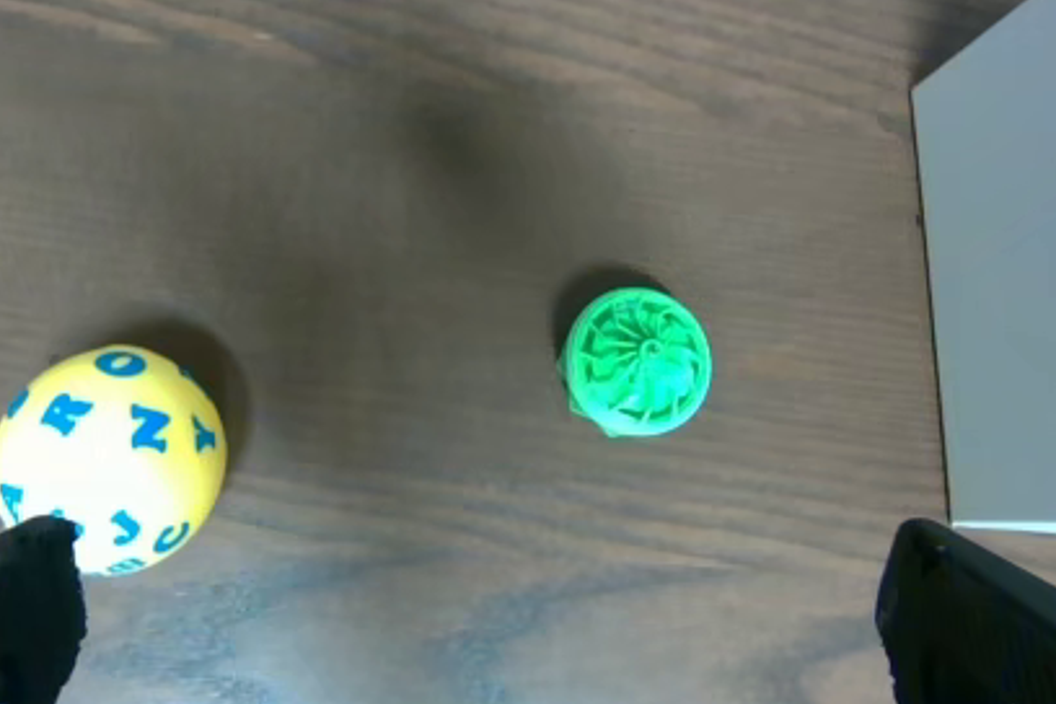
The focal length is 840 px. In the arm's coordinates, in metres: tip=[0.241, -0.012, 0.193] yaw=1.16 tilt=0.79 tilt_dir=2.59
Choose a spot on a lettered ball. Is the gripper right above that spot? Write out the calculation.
Lettered ball: at (110, 443)
Where the gripper would land: (380, 551)
Error right in the image ≈ -0.077 m
Error up in the image ≈ 0.027 m
Image right, in the arm's axes = (cos(yaw), sin(yaw)) = (cos(1.16), sin(1.16)) = (0.399, 0.917)
Image up, in the arm's axes = (-sin(yaw), cos(yaw)) = (-0.917, 0.399)
Move = error right · image right + error up · image up = -0.077 · (0.399, 0.917) + 0.027 · (-0.917, 0.399) = (-0.055, -0.060) m
New position = tip + move = (0.241, -0.012) + (-0.055, -0.060) = (0.186, -0.072) m
Distance to move = √((-0.055)² + (-0.060)²) = 0.081 m
Lined up (within 0.02 m)? 0.081 ≥ 0.02, so no
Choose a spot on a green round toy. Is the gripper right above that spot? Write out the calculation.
Green round toy: at (638, 348)
Where the gripper would land: (380, 551)
Error right in the image ≈ 0.084 m
Error up in the image ≈ 0.068 m
Image right, in the arm's axes = (cos(yaw), sin(yaw)) = (cos(1.16), sin(1.16)) = (0.399, 0.917)
Image up, in the arm's axes = (-sin(yaw), cos(yaw)) = (-0.917, 0.399)
Move = error right · image right + error up · image up = 0.084 · (0.399, 0.917) + 0.068 · (-0.917, 0.399) = (-0.029, 0.104) m
New position = tip + move = (0.241, -0.012) + (-0.029, 0.104) = (0.212, 0.092) m
Distance to move = √((-0.029)² + 0.104²) = 0.108 m
Lined up (within 0.02 m)? 0.108 ≥ 0.02, so no
